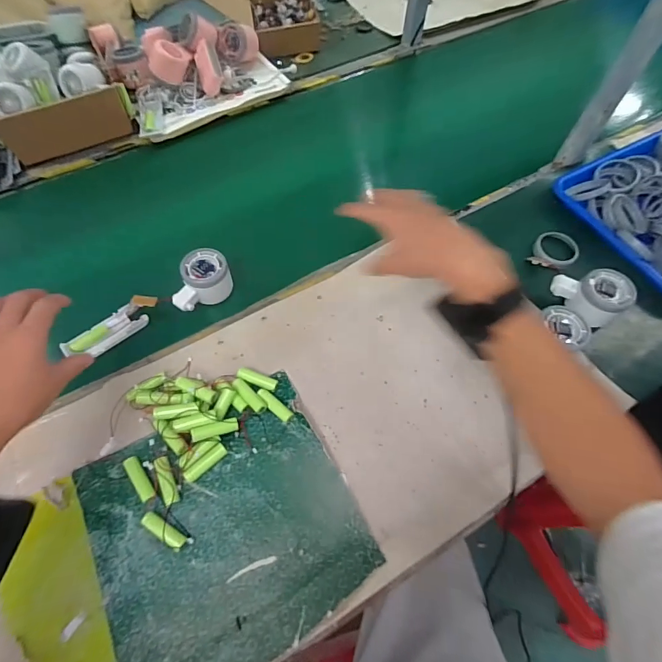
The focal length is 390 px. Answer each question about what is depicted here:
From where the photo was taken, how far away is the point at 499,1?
2.930 ft

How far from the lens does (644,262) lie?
1.722ft

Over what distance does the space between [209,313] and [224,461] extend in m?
0.228

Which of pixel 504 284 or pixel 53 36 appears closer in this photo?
pixel 504 284

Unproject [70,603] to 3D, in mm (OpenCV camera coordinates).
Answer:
(-240, 252, 354)

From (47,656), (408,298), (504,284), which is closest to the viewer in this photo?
(504,284)

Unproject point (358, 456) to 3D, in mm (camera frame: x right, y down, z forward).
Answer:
(30, 137, 426)

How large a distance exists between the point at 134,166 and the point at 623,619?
0.849 metres

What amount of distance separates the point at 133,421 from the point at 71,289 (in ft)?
1.435

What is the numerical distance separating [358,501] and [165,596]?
0.202 metres

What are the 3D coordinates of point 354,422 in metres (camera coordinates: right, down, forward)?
(0.026, 0.104, 0.447)

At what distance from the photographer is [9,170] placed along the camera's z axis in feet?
2.063

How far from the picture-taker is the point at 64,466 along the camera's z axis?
0.423 meters

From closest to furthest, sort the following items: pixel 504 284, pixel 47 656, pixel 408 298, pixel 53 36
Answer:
pixel 504 284 → pixel 47 656 → pixel 408 298 → pixel 53 36

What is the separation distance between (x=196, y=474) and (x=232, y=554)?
0.086 metres

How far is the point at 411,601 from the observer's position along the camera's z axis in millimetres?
520

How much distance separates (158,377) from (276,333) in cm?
14.8

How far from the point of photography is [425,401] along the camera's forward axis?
1.511 ft

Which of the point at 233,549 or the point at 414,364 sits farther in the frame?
the point at 414,364

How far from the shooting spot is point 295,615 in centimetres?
35.8

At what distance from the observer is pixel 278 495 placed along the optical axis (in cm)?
40.8

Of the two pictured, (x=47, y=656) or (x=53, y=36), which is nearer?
(x=47, y=656)

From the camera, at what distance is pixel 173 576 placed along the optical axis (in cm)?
37.1
